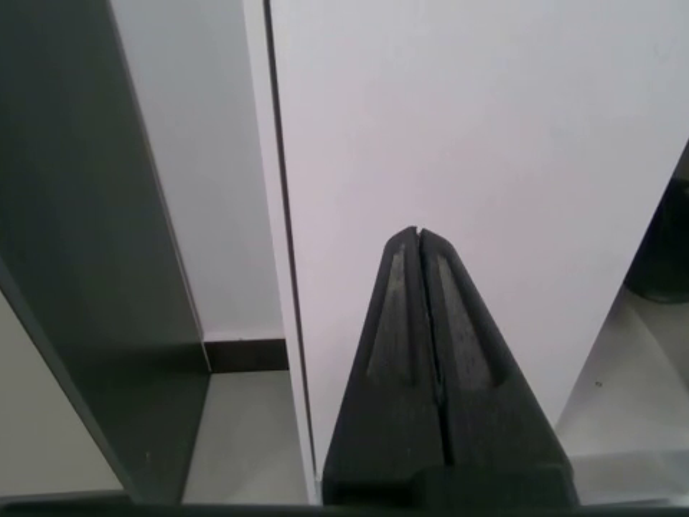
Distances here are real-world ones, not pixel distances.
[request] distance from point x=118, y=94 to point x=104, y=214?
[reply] I get 129 millimetres.
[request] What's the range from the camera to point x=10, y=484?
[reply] Maybe 486 millimetres.
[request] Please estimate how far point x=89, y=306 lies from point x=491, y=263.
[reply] Just about 352 millimetres.
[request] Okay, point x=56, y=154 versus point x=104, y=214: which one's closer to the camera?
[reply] Point x=56, y=154, by the look of it.
